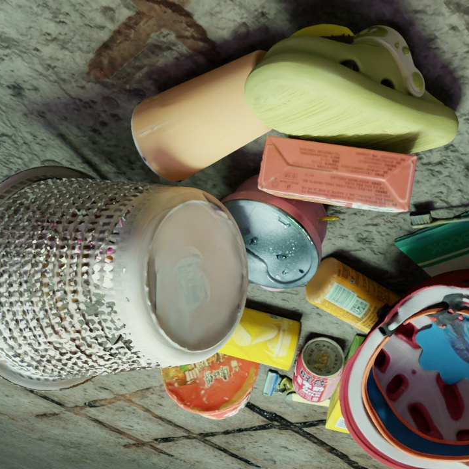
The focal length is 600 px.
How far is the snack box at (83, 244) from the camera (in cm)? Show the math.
Opposite edges: (42, 231), (119, 231)
Physical size ≈ 9.9 cm
Size in the image = 119 − 42 = 77 px
Depth = focal length × physical size / size in the image = 600 × 9.9 / 77 = 77.1 cm
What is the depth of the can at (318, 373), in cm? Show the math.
Opposite edges: (327, 337), (309, 401)
Physical size ≈ 9.5 cm
Size in the image = √((327 − 309)² + (401 − 337)²) = 66 px
Depth = focal length × physical size / size in the image = 600 × 9.5 / 66 = 86.4 cm
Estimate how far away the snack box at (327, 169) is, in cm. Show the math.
Opposite edges: (261, 164), (412, 186)
Physical size ≈ 12.8 cm
Size in the image = √((412 − 261)² + (186 − 164)²) = 153 px
Depth = focal length × physical size / size in the image = 600 × 12.8 / 153 = 50.2 cm
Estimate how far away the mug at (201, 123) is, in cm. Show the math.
Opposite edges: (132, 113), (264, 55)
Physical size ≈ 12.0 cm
Size in the image = √((264 − 132)² + (113 − 55)²) = 144 px
Depth = focal length × physical size / size in the image = 600 × 12.0 / 144 = 50.0 cm
